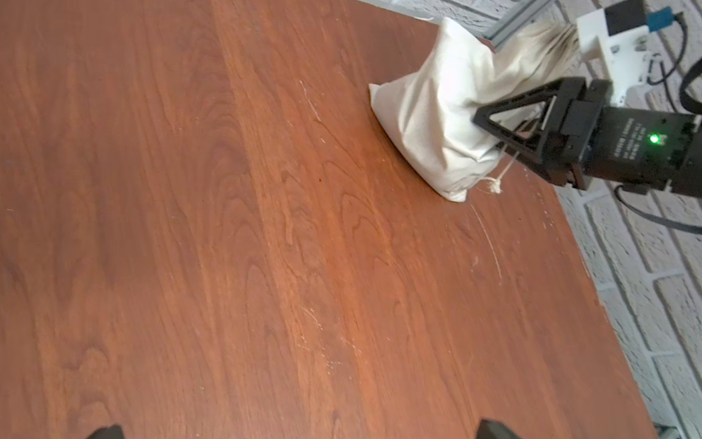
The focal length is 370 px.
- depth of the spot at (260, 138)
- 38.0cm
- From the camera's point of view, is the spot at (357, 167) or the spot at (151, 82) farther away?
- The spot at (357, 167)
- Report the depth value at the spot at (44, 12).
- 29.0cm
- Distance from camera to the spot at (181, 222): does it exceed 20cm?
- Yes
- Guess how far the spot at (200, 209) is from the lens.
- 31.4cm
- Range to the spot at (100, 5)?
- 32.2cm
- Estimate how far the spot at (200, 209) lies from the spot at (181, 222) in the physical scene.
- 2.1cm
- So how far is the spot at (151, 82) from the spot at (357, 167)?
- 23.8cm
